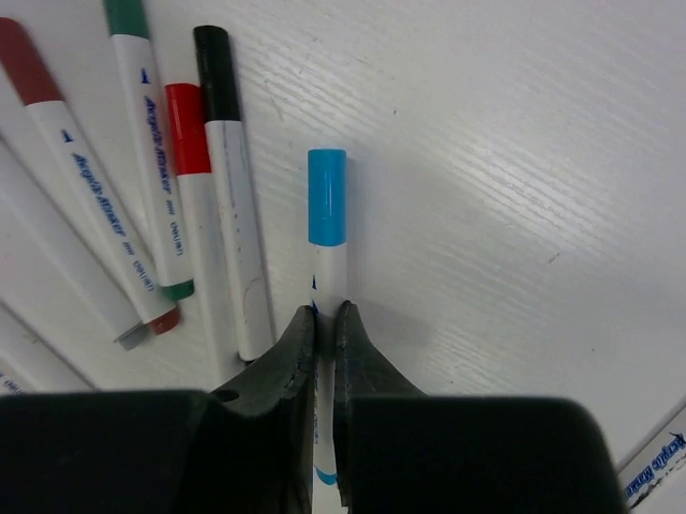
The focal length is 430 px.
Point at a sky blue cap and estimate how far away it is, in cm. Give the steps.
Pixel: (325, 161)
Edges: (326, 149), (326, 245)
Size in pixels = 245 - 149 = 96 px
True size ~ 3.1 cm
Depth = focal length * true size / size in pixels = 430 * 3.1 / 96 = 13.9 cm
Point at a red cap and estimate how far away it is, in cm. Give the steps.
Pixel: (184, 101)
Edges: (182, 83), (194, 172)
Size in pixels = sqrt((194 - 182)**2 + (172 - 83)**2) = 90 px
True size ~ 3.1 cm
Depth = focal length * true size / size in pixels = 430 * 3.1 / 90 = 14.8 cm
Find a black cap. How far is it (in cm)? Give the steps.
Pixel: (212, 48)
Edges: (210, 26), (223, 119)
Size in pixels = sqrt((223 - 210)**2 + (119 - 26)**2) = 94 px
True size ~ 3.1 cm
Depth = focal length * true size / size in pixels = 430 * 3.1 / 94 = 14.2 cm
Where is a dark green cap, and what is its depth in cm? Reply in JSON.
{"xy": [132, 21], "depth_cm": 14.2}
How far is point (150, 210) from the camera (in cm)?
15.4
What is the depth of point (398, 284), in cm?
16.0
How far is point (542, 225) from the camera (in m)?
0.152
